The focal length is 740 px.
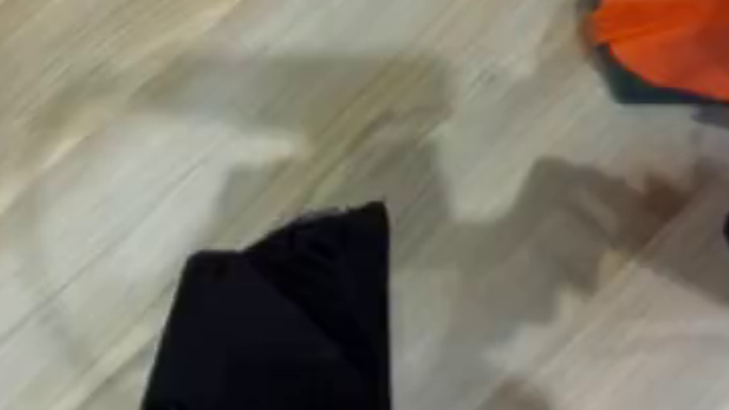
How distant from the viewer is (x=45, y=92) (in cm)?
35.5

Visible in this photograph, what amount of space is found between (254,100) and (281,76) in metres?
0.018

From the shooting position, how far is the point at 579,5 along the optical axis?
36.7cm

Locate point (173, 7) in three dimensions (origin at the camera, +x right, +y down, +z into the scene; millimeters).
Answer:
(-92, -96, 356)

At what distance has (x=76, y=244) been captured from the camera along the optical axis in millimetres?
360

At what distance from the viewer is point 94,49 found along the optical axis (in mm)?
355

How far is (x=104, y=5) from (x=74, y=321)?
5.98 inches

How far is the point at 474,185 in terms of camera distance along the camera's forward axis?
14.55 inches

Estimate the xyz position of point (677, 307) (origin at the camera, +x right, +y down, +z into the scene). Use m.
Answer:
(0.162, 0.053, 0.380)

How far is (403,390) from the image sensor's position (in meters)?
0.372

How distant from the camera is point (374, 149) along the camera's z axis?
1.199 ft

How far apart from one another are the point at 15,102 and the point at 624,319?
0.318m

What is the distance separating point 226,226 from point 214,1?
0.359 ft

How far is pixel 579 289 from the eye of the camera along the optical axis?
0.376m

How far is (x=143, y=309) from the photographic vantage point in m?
0.363

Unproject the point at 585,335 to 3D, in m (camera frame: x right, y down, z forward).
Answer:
(0.113, 0.067, 0.377)

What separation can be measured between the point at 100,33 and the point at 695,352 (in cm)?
33.8

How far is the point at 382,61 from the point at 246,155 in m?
0.081
